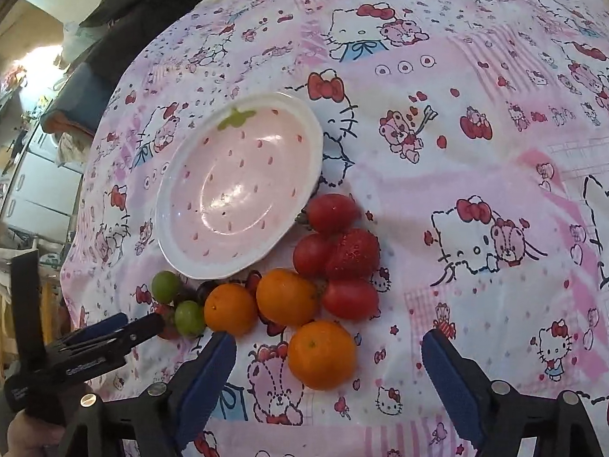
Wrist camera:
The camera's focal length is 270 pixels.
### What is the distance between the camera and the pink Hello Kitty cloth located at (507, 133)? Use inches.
6.2 in.

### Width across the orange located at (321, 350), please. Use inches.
1.6 in.

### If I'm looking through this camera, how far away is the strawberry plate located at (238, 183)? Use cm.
25.6 cm.

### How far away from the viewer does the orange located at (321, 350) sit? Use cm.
14.9 cm.

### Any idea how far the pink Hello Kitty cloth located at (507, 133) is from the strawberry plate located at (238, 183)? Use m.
0.248 m.

